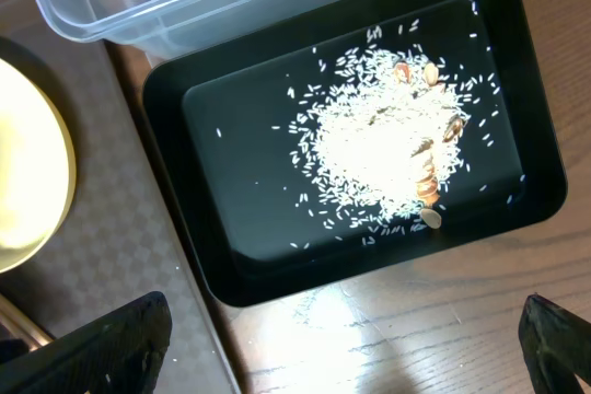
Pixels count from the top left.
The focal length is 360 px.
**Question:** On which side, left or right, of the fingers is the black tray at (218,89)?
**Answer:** left

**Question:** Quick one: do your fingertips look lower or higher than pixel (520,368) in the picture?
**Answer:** higher

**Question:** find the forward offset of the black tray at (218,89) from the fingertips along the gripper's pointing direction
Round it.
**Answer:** roughly 22 cm

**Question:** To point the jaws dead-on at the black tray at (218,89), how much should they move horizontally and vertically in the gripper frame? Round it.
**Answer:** left 10 cm, up 3 cm

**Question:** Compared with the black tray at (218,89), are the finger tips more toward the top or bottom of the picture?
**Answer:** bottom

